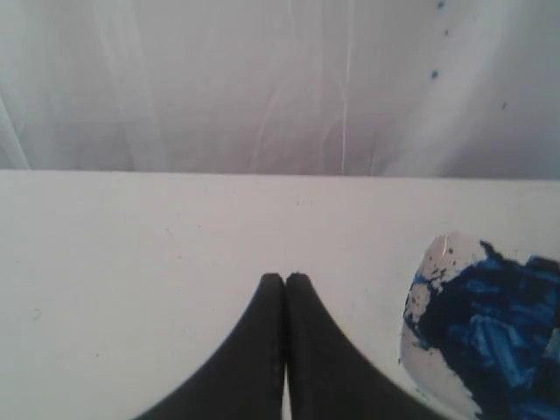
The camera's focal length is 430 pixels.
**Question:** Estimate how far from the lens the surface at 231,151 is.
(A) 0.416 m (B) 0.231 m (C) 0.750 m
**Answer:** C

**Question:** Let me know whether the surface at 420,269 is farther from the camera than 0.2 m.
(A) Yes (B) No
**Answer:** A

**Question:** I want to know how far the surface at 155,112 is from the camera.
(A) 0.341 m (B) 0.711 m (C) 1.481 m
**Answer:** B

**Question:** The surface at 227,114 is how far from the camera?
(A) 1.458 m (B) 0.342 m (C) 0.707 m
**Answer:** C

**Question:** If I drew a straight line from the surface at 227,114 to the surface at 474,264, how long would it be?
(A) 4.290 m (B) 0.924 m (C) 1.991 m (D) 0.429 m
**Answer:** D

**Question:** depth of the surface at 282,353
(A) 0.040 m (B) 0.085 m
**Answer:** B

